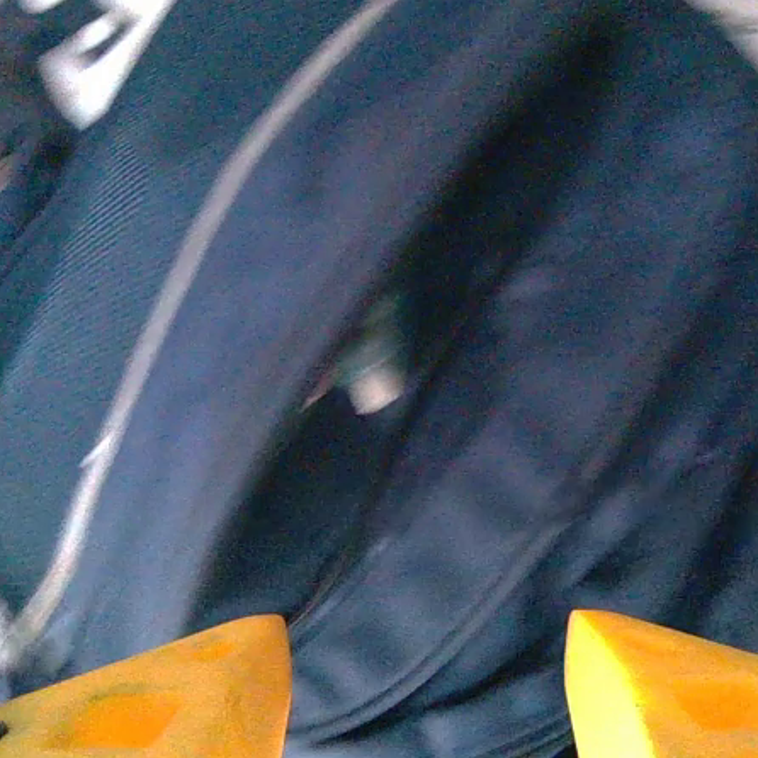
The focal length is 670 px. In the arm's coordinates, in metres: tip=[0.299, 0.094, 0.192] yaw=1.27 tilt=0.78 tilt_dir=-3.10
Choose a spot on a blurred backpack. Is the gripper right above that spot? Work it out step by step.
Blurred backpack: at (551, 429)
Going straight down, the gripper lands at: (537, 615)
Gap right in the picture ≈ 0.010 m
Gap up in the picture ≈ 0.048 m
Picture right, in the arm's axes = (cos(yaw), sin(yaw)) = (cos(1.27), sin(1.27)) = (0.296, 0.955)
Picture up, in the arm's axes = (-sin(yaw), cos(yaw)) = (-0.955, 0.296)
Move = gap right × picture right + gap up × picture up = 0.010 × (0.296, 0.955) + 0.048 × (-0.955, 0.296) = (-0.043, 0.024) m
New position = tip + move = (0.299, 0.094) + (-0.043, 0.024) = (0.256, 0.118) m
Distance to move = √((-0.043)² + 0.024²) = 0.049 m
Lined up (within 0.02 m)? 0.049 ≥ 0.02, so no
